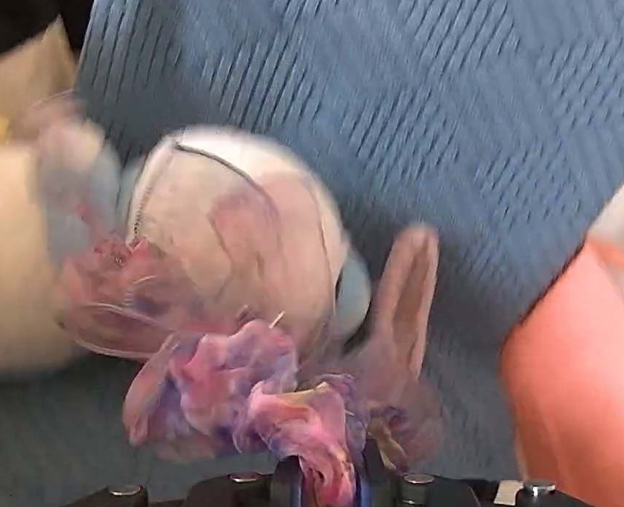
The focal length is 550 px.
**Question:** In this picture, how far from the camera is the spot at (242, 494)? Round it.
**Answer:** 10 cm

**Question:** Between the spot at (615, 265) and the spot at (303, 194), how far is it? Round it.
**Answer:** 28 cm

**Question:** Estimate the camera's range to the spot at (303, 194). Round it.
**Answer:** 28 cm

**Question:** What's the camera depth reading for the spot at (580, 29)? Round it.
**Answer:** 29 cm

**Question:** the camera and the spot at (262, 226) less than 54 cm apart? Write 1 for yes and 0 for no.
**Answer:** 1

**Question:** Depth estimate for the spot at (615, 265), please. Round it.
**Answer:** 40 cm

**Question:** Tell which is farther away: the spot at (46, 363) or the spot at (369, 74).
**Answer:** The spot at (369, 74)

